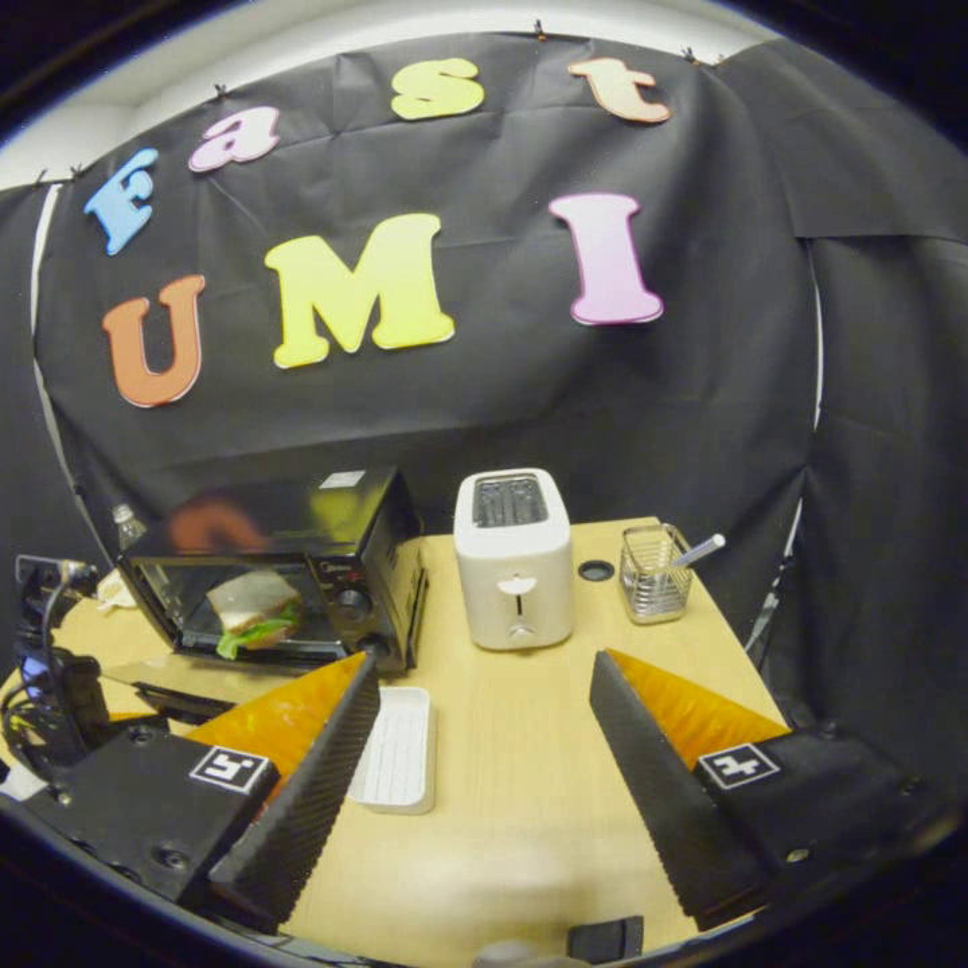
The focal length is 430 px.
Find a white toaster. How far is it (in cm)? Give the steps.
Location: (512, 522)
Edge pixels: (459, 564), (570, 554)
Size in the image = √((570 - 459)² + (564 - 554)²) = 111 px
True size ≈ 11.0 cm
Depth = focal length × true size / size in the image = 430 × 11.0 / 111 = 42.6 cm
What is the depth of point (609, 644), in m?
0.448
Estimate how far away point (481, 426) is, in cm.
75.9
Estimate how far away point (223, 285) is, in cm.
67.8
